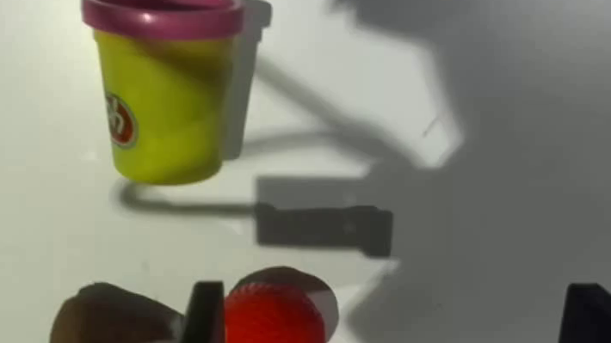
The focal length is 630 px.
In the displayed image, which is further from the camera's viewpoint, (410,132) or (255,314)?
(410,132)

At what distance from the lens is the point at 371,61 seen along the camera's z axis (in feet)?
0.752

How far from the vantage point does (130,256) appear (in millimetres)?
249

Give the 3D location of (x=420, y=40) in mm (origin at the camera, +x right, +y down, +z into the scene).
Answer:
(40, -46, 228)

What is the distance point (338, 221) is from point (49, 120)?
0.379 feet

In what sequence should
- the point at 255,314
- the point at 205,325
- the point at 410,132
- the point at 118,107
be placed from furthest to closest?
1. the point at 410,132
2. the point at 255,314
3. the point at 118,107
4. the point at 205,325

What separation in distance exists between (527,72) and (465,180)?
4.4 centimetres

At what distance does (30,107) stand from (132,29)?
0.251 feet

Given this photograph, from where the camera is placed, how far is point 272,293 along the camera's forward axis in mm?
225

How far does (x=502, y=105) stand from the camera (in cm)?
23.5

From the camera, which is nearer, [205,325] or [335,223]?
[205,325]

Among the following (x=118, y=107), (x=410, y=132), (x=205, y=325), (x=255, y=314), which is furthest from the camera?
(x=410, y=132)

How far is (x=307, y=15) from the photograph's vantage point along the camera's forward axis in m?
0.224

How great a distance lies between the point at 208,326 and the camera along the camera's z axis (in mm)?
129

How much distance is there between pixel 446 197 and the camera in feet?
0.802

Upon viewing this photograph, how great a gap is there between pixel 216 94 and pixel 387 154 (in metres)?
0.073

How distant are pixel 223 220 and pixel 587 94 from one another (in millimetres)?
141

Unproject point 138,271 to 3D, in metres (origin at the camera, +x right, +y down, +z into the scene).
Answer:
(-0.068, 0.041, 0.251)

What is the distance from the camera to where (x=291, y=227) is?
24.7 centimetres

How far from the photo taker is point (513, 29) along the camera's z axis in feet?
0.746

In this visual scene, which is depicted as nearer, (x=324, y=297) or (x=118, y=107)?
(x=118, y=107)

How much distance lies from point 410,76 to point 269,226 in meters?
0.077

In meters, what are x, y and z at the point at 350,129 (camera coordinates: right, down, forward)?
(0.016, -0.015, 0.236)
